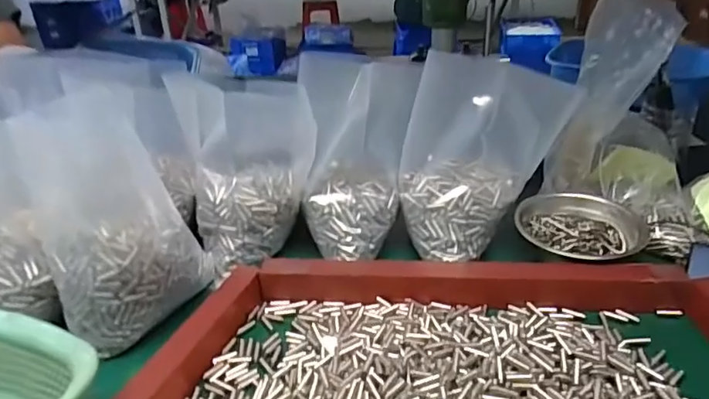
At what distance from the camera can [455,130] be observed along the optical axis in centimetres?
54.1

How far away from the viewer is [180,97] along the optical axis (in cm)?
53.2

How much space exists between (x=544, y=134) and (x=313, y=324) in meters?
0.32

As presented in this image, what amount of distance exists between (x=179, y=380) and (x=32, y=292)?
0.17 meters

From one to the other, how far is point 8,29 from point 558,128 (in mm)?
1343

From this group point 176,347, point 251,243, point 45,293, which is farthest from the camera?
point 251,243

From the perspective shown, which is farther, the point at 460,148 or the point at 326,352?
the point at 460,148

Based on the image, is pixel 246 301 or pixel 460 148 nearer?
pixel 246 301

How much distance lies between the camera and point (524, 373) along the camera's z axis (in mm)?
404

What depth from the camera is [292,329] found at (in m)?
0.48

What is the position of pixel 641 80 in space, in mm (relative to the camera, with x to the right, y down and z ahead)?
(280, -117, 503)

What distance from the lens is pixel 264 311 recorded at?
0.51 m

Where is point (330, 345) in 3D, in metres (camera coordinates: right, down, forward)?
(-0.021, 0.129, 0.456)

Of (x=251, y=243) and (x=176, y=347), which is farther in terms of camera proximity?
(x=251, y=243)

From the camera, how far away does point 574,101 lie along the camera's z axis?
550mm

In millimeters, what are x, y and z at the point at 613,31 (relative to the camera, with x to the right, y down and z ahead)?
(275, -178, 547)

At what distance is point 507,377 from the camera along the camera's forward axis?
40.1 cm

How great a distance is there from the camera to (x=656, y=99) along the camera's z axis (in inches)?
25.82

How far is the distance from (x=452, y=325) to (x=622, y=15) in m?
0.37

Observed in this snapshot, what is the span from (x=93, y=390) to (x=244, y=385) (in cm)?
13.9

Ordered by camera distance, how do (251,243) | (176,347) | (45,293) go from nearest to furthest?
(176,347) → (45,293) → (251,243)

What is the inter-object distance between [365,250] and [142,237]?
222 millimetres

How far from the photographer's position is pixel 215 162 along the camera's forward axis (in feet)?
1.80
